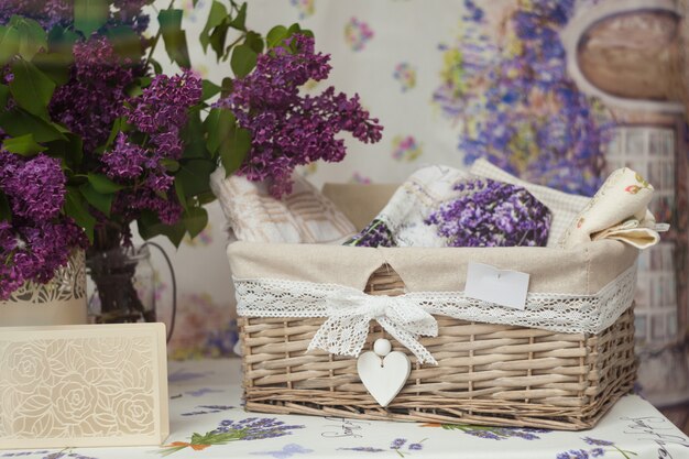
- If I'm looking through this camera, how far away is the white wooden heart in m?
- Somewhere near 1.22 meters.
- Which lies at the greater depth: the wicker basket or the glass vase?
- It would be the glass vase.
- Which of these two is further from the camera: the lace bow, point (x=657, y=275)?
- I think point (x=657, y=275).
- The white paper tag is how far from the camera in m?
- It's about 1.17 meters away.
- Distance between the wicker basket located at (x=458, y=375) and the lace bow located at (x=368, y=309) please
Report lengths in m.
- About 0.10 meters apart.
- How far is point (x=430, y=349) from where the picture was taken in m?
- I'd say 1.21 meters.
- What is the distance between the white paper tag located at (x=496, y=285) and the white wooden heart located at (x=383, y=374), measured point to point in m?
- 0.14 meters or so.
